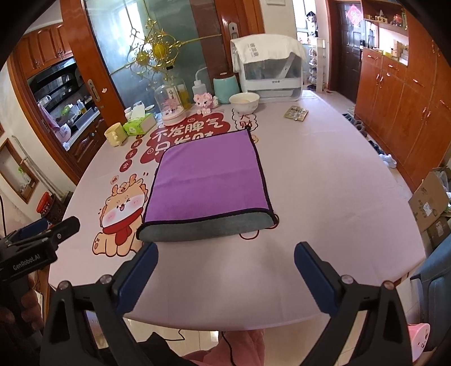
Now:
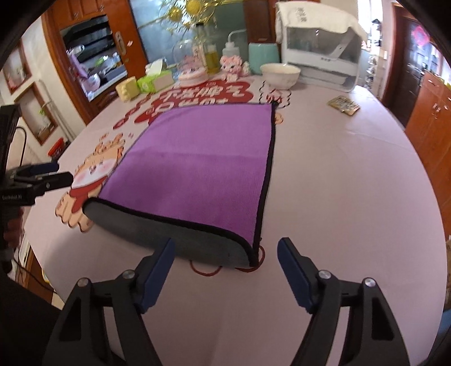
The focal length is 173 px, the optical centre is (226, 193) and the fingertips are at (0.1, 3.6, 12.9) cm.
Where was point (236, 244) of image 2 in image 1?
[264, 213]
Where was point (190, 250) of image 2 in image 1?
[239, 227]
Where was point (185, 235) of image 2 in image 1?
[234, 220]
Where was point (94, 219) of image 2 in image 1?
[151, 239]
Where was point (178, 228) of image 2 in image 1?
[228, 217]
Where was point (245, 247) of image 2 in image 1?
[269, 213]
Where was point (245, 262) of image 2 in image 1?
[271, 222]
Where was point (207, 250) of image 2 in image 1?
[249, 223]
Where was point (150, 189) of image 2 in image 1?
[191, 204]
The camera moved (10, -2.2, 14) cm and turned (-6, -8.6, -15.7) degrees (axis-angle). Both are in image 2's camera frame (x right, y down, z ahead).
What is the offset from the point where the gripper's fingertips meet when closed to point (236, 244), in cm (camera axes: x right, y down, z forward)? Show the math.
Same point in image 1: (264, 213)
Lens distortion: small
Corrected for the turn = (264, 213) rotated by (6, 8.6, 15.7) degrees = (287, 209)
Disparity in x = 287 − 236 = 51 px
Pixels from centre = 287 − 226 = 61 px
Depth = (focal length × move right − pixels from centre × move ahead) / disparity = (173 × 10 − 61 × 14) / 51 = (1730 − 854) / 51 = 876 / 51 = 17.2 cm
Right of the camera ≈ 1.1 cm
Down from the camera ≈ 5.3 cm
Offset = (right, down, depth) − fingertips = (1.1, 5.3, 17.2) − (0.1, 3.6, 12.9) = (1.0, 1.7, 4.3) cm
Between the fingers? no
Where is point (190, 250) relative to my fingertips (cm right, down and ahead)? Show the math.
Same point in image 1: (239, 227)
Lens distortion: small
Corrected for the turn = (239, 227) rotated by (6, 8.6, 15.7) degrees = (258, 215)
Disparity in x = 258 − 190 = 68 px
Pixels from centre = 258 − 226 = 32 px
Depth = (focal length × move right − pixels from centre × move ahead) / disparity = (173 × 10 − 32 × 14) / 68 = (1730 − 448) / 68 = 1282 / 68 = 18.9 cm
Right of the camera ≈ -4.1 cm
Down from the camera ≈ 6.5 cm
Offset = (right, down, depth) − fingertips = (-4.1, 6.5, 18.9) − (0.1, 3.6, 12.9) = (-4.2, 2.9, 6.0) cm
Between the fingers? no
